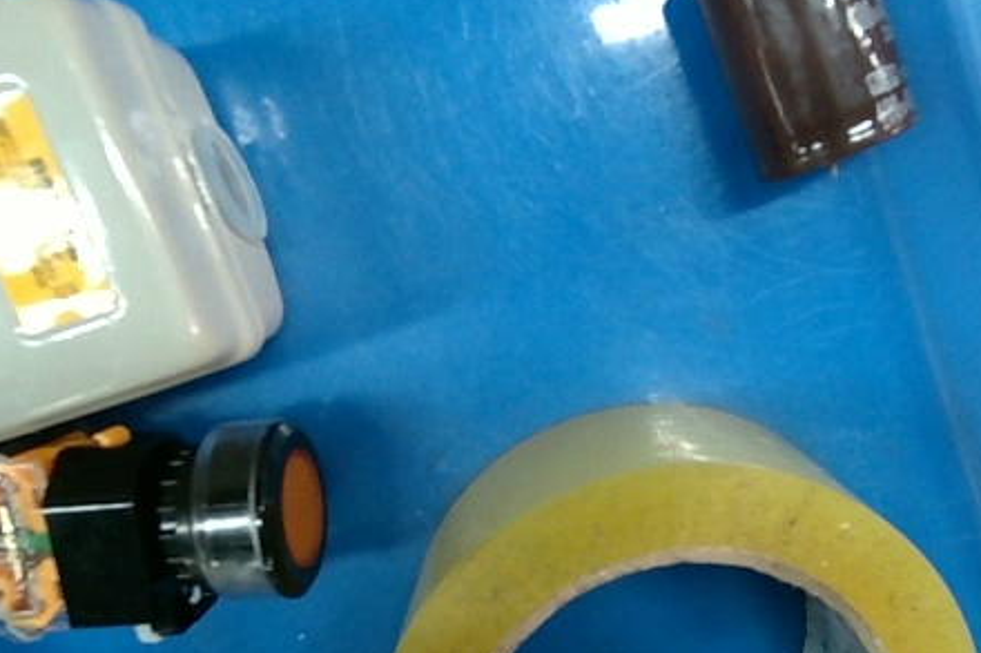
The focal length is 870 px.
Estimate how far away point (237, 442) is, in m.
0.161
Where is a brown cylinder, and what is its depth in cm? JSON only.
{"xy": [803, 36], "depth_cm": 14.5}
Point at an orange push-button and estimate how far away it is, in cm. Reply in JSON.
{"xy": [132, 533], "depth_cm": 15.5}
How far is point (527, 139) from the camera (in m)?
0.170
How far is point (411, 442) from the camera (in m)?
0.184
